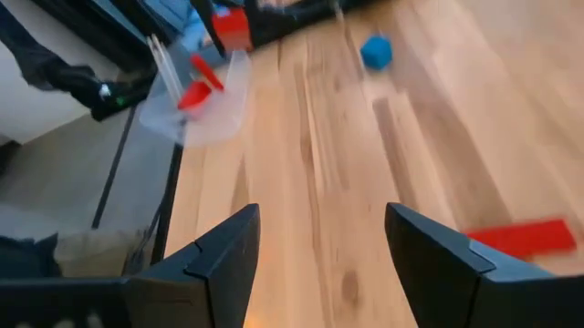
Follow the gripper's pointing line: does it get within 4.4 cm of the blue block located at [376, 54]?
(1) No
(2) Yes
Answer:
(1) No
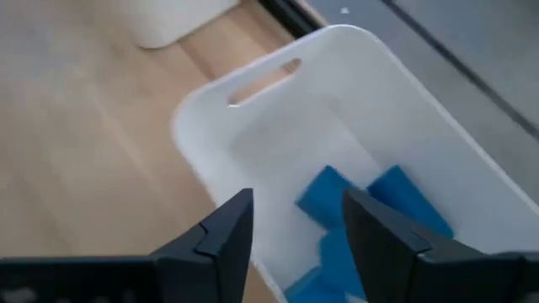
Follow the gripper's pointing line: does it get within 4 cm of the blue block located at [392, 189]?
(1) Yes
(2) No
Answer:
(2) No
